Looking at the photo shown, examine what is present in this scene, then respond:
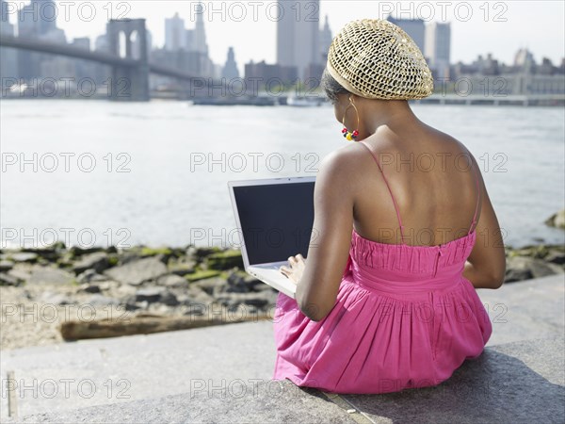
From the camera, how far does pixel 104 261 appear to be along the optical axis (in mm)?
6465

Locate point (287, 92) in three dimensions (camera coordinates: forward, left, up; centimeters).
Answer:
(2638, -18, 421)

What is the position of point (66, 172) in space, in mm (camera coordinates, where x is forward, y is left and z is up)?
(20781, 6015, 1088)

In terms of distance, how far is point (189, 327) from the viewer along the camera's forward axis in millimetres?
3570

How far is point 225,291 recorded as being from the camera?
5.19m

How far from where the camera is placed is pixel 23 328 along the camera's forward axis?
3.98 m

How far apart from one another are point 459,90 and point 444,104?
17.2 metres

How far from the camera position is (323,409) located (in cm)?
150

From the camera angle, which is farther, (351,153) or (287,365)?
(287,365)

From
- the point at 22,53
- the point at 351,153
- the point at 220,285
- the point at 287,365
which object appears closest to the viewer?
the point at 351,153

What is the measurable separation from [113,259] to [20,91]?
9.38m

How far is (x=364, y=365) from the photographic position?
1.52m

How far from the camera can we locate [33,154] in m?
19.9

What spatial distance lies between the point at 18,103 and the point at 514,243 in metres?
17.6

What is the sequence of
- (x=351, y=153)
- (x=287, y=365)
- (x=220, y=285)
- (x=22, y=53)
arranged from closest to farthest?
(x=351, y=153) → (x=287, y=365) → (x=220, y=285) → (x=22, y=53)

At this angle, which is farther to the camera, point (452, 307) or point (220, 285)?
point (220, 285)

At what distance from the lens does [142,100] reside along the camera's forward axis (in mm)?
21688

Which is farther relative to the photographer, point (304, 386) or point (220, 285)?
point (220, 285)

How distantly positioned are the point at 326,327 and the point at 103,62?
17891 millimetres

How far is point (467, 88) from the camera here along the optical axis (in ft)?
16.3

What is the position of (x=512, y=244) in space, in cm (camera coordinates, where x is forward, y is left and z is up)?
(1104, -340, -48)

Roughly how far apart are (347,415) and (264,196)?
0.57 metres

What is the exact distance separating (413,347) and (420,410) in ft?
0.41
